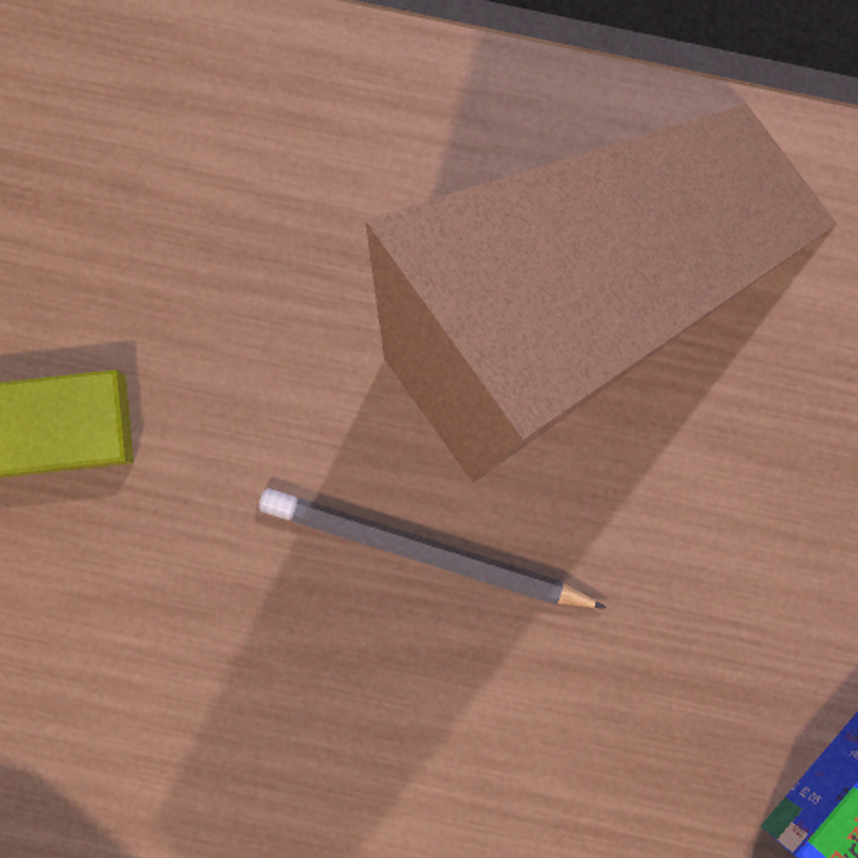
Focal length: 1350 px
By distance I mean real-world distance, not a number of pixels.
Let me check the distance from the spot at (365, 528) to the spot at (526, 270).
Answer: 6 inches
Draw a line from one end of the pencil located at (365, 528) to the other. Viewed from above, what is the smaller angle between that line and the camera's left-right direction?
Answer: 17°
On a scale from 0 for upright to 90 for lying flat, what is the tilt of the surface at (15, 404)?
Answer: 90°
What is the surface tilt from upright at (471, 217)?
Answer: 37°
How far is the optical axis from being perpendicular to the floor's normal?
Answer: 85°
